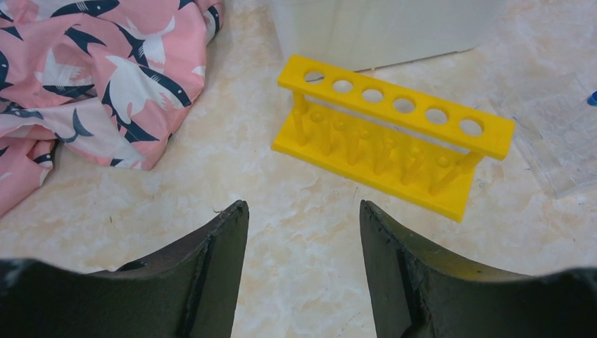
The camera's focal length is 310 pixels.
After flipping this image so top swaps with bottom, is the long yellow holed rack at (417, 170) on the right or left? right
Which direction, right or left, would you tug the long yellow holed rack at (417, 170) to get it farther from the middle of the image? right
